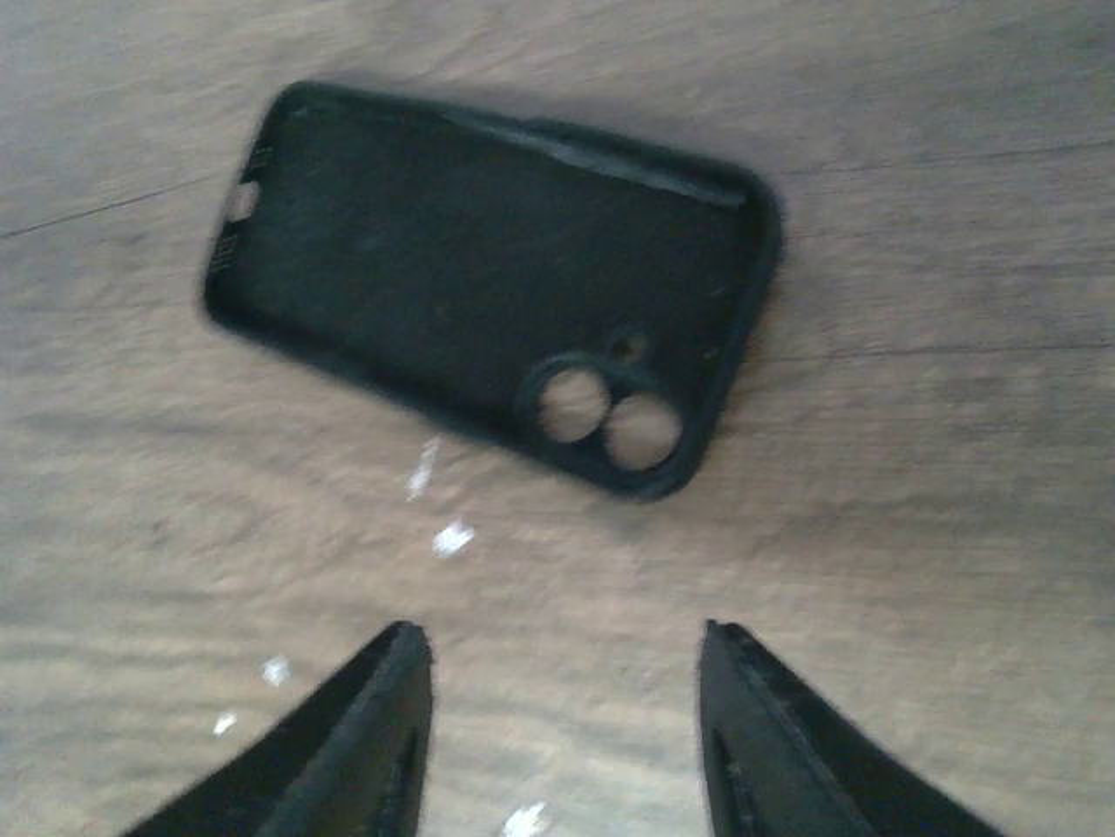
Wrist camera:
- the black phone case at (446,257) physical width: 7.7 centimeters
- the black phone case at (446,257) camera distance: 17.1 centimeters
